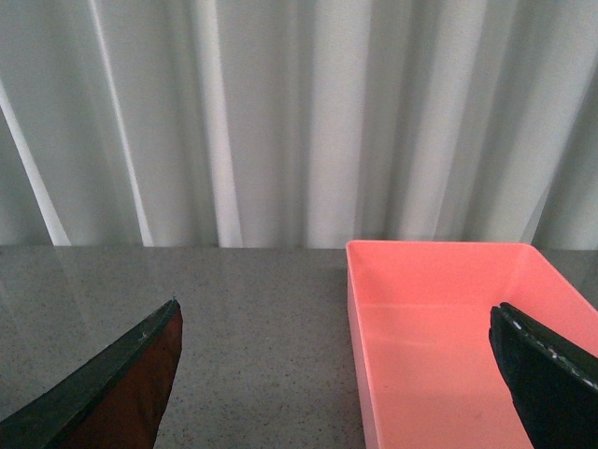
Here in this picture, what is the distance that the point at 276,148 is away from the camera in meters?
0.598

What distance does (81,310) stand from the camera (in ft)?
1.709

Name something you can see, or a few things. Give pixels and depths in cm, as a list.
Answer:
- bin (439,347): 46.9 cm

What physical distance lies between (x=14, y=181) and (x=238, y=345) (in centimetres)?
49.6

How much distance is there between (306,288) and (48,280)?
0.408 metres

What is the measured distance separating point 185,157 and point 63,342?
1.055ft

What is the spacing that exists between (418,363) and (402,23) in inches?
17.66

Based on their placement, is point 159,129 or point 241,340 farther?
point 159,129

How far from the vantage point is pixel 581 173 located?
0.611 metres

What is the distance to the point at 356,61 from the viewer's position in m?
0.513

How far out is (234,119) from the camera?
0.550 metres

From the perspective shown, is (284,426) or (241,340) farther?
(241,340)

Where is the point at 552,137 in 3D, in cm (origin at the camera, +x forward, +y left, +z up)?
(54.6, -37.5, 13.6)

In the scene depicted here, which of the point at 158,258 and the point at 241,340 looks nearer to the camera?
the point at 241,340

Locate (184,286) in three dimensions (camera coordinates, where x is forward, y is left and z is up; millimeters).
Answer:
(569, 176, -88)

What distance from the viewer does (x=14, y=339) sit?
1.545 feet

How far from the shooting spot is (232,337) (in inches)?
18.73

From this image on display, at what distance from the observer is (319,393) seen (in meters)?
0.403
